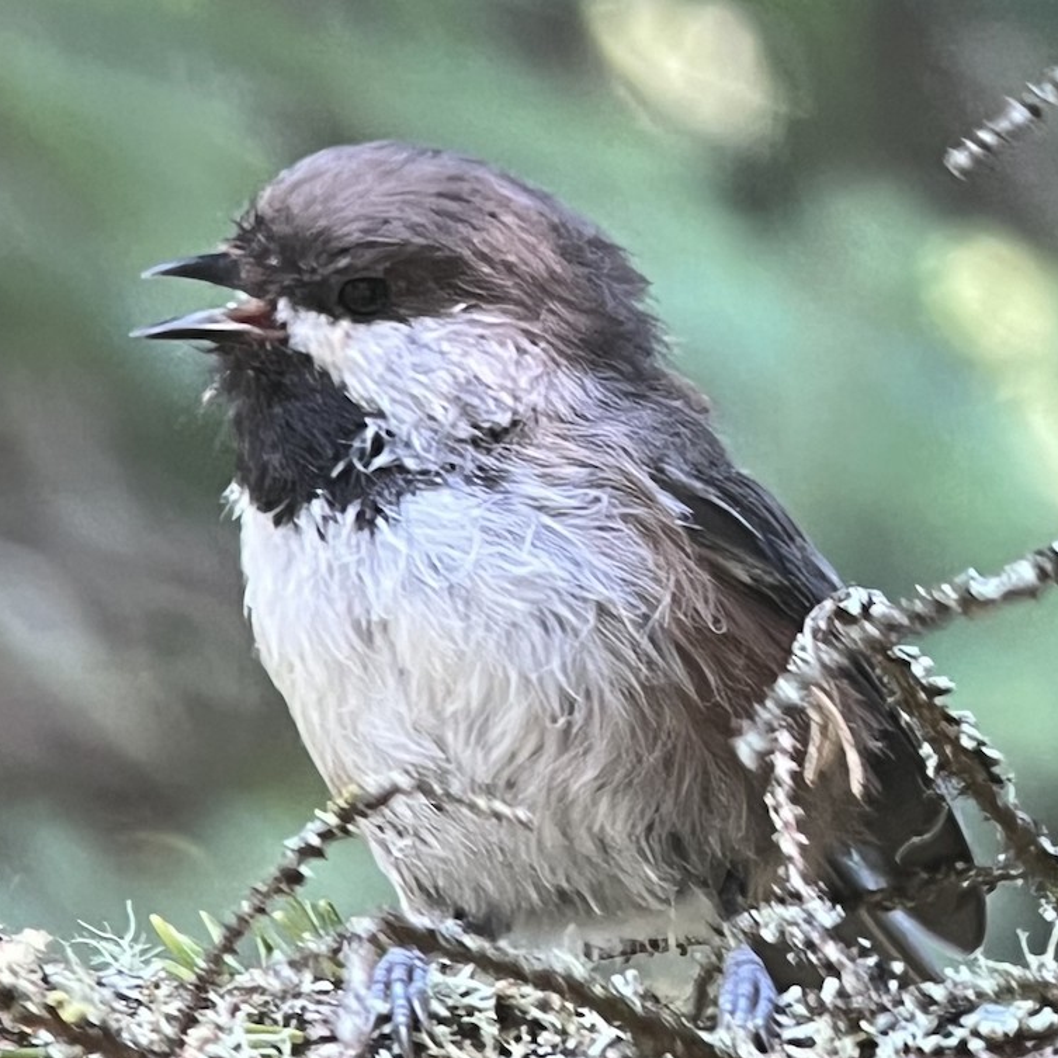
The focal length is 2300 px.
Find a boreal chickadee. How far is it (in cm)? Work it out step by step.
Location: (527, 566)
Endpoints: (270, 183), (790, 978)
Apparent span = √((790 − 270)² + (978 − 183)²) = 950 px
Physical span ≈ 8.0 cm
Depth = focal length × physical span / apparent span = 2300 × 8.0 / 950 = 19.4 cm
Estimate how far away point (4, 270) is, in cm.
22.3
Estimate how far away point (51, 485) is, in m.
0.225
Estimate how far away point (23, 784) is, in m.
0.223
